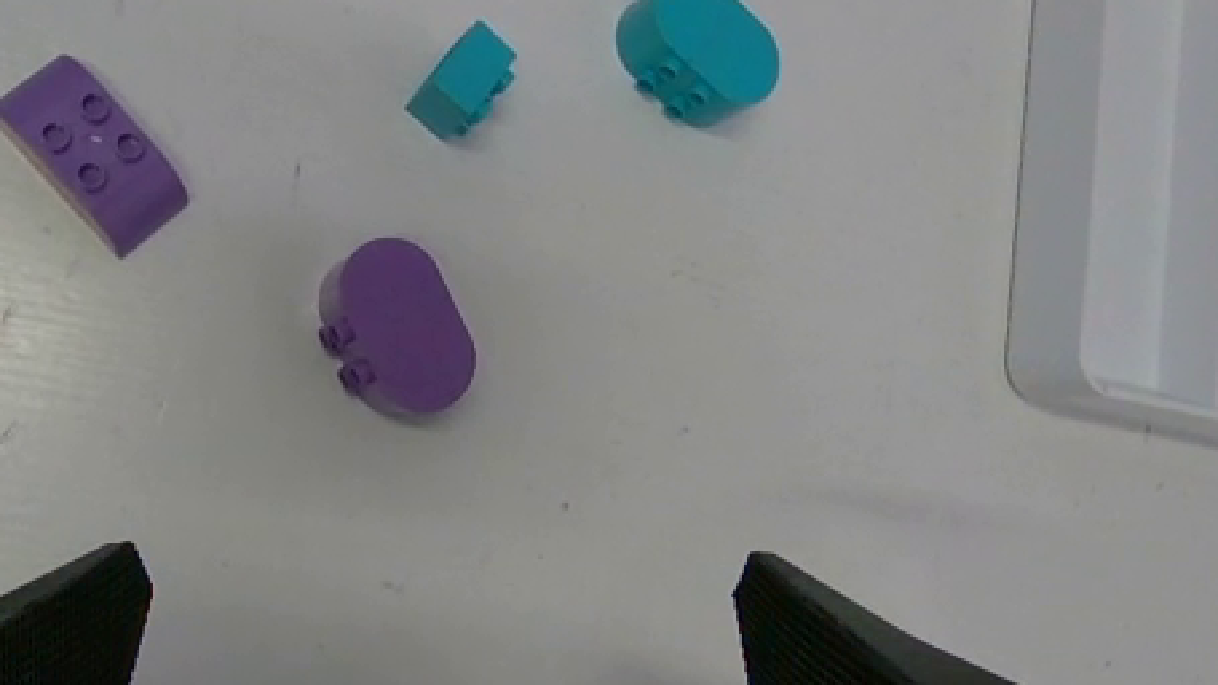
Prompt: If this photo were flipped left to right, would the teal rounded lego near (697, 46) appear to the right or left of the purple rounded lego near (397, 327)?
Response: left

Prompt: If this picture were projected onto a screen, which side would the purple rounded lego near (397, 327) be on for the audience in front: left or right?
Response: left

Prompt: Tearing strips off a print of this image starting at its top, which of the purple rounded lego near (397, 327) or the teal rounded lego near (697, 46) is torn away first?
Response: the teal rounded lego

Prompt: Turn the image a quarter turn anticlockwise: which of the purple rounded lego near (397, 327) or the purple brick near (87, 153) is then nearer the left-hand edge?
Response: the purple brick

Prompt: After turning the picture upside down, would the teal rounded lego near (697, 46) end up nearer the top edge than the purple brick near (87, 153)?
Response: no

Prompt: For someone standing across from the camera and looking straight back at it, is the teal rounded lego near (697, 46) to the right or left of the purple brick near (87, 153)?
Response: left

